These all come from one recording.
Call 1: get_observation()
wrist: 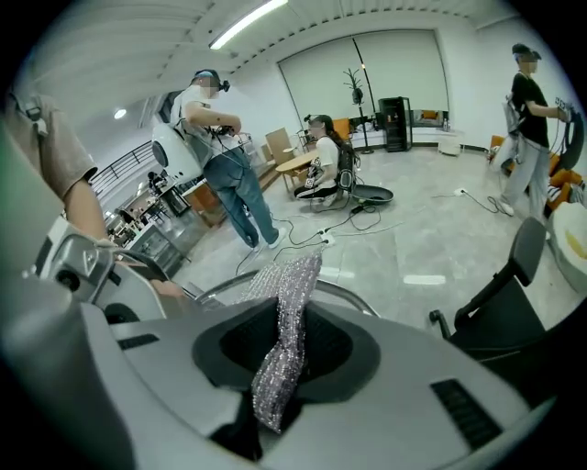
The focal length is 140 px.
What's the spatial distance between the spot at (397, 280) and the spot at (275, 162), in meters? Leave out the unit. 3.72
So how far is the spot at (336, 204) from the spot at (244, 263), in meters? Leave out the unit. 1.20
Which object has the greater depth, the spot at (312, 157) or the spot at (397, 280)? spot at (312, 157)
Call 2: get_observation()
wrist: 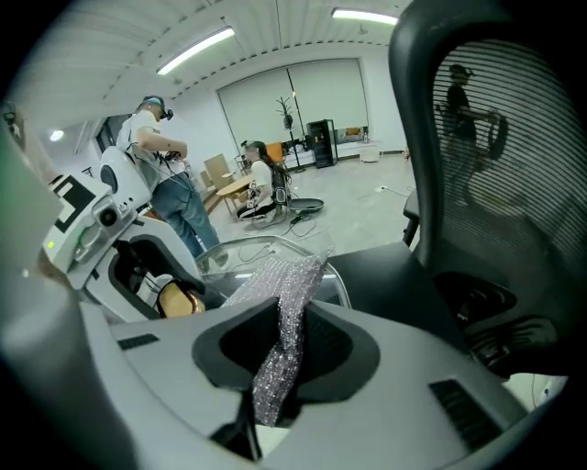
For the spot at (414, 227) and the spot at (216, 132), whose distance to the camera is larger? spot at (216, 132)
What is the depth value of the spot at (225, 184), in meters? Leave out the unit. 3.43
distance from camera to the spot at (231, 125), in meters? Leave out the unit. 2.83
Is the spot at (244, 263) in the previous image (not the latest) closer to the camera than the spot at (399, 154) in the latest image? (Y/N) Y
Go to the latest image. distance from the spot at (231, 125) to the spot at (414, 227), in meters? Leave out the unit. 4.13
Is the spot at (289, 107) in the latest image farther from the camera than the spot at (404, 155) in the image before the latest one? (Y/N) Y
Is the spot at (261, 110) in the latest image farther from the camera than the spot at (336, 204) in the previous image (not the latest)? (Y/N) Y
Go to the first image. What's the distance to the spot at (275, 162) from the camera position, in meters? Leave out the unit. 3.50
